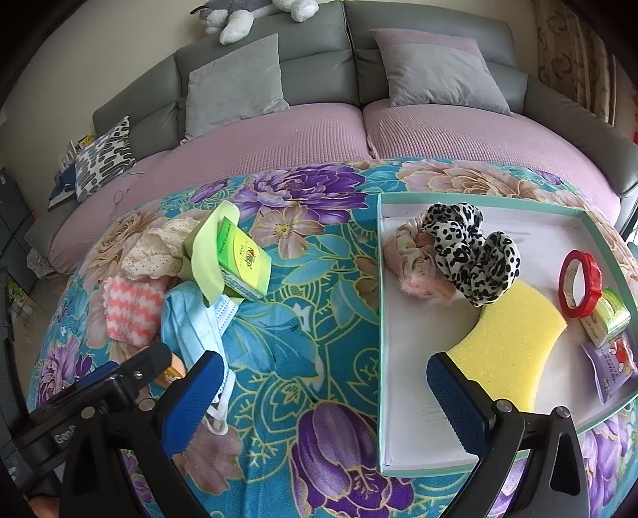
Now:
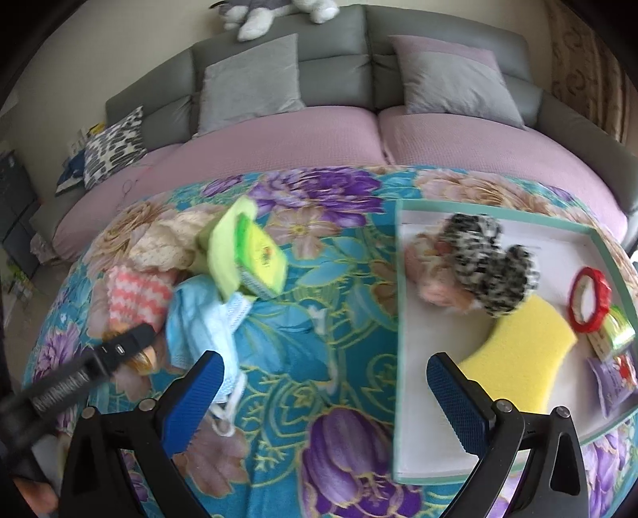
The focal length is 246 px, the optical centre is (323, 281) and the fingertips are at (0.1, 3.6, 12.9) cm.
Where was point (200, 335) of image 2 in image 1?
[190, 339]
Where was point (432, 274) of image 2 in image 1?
[413, 266]
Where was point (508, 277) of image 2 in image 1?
[490, 265]
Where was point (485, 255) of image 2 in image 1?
[464, 244]
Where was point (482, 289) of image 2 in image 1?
[464, 279]
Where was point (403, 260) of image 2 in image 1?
[384, 254]
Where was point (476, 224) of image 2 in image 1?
[455, 213]
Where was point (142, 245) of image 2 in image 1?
[134, 254]
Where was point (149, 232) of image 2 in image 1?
[140, 242]
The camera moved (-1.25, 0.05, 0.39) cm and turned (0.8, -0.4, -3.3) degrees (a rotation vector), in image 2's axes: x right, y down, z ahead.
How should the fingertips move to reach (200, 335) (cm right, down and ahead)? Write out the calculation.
Same point in image 1: (190, 339)
Lens distortion: too large to triangulate
Estimated depth ≈ 15.3 cm
Right of the camera ≈ -8.6 cm
Down from the camera ≈ 3.8 cm
Offset = (right, down, depth) - fingertips = (-8.6, 3.8, 15.3) - (0.1, 3.6, 12.9) = (-8.7, 0.2, 2.4) cm
Would the fingertips close on that exact spot? no
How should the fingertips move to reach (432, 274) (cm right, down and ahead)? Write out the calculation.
Same point in image 1: (413, 266)
Lens distortion: too large to triangulate
Estimated depth ≈ 16.3 cm
Right of the camera ≈ 7.8 cm
Down from the camera ≈ -0.5 cm
Offset = (right, down, depth) - fingertips = (7.8, -0.5, 16.3) - (0.1, 3.6, 12.9) = (7.7, -4.1, 3.4) cm
Would the fingertips close on that exact spot? no
